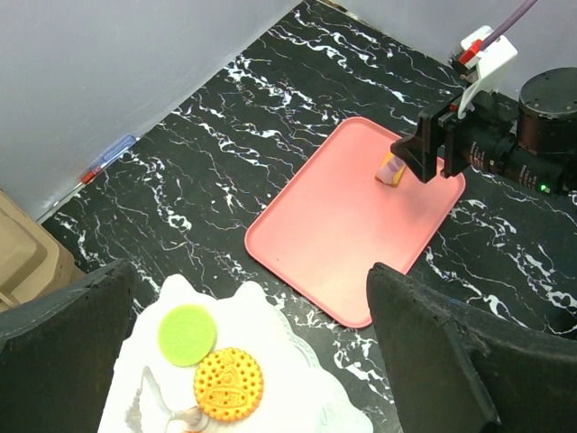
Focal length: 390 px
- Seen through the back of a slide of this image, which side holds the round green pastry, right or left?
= right
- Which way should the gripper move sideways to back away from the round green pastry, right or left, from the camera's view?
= right
